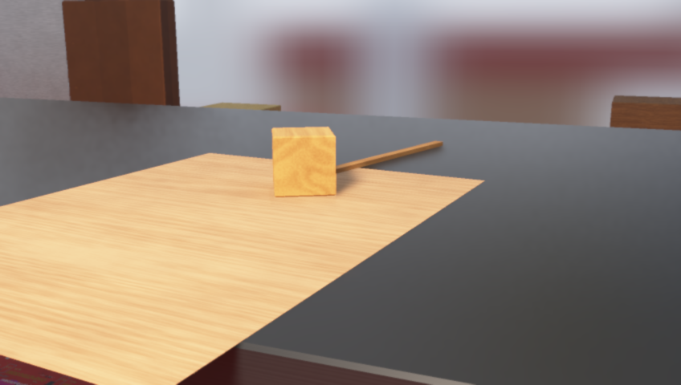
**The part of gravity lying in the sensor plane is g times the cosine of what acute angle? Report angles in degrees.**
About 13°

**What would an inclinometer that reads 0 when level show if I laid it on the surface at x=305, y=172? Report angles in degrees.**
About 90°

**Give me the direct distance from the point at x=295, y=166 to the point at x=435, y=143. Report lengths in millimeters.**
About 249 millimetres

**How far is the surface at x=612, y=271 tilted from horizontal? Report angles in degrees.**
About 0°

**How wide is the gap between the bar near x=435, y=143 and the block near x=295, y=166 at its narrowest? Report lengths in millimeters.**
About 9 millimetres

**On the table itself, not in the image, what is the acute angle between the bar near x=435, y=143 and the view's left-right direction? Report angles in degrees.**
About 52°

